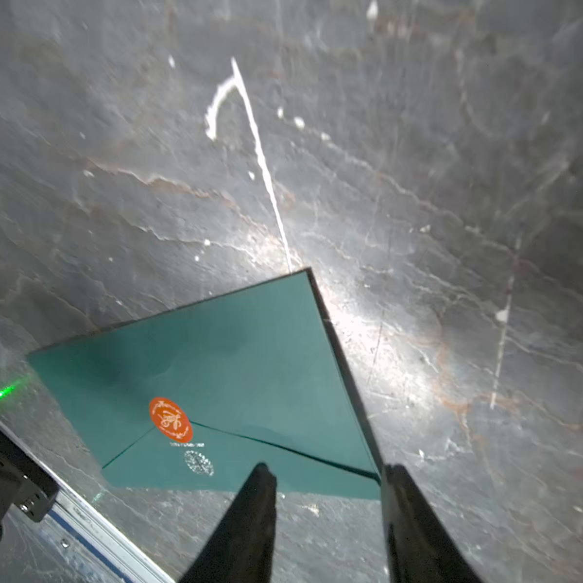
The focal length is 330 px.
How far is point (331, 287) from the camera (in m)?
0.123
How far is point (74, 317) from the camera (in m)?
0.181
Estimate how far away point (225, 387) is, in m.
0.162
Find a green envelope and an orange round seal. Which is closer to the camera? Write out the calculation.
Green envelope: pixel (215, 387), depth ≈ 16.4 cm
Orange round seal: pixel (170, 420), depth ≈ 18.7 cm
Depths: 16.4 < 18.7
Closer: green envelope
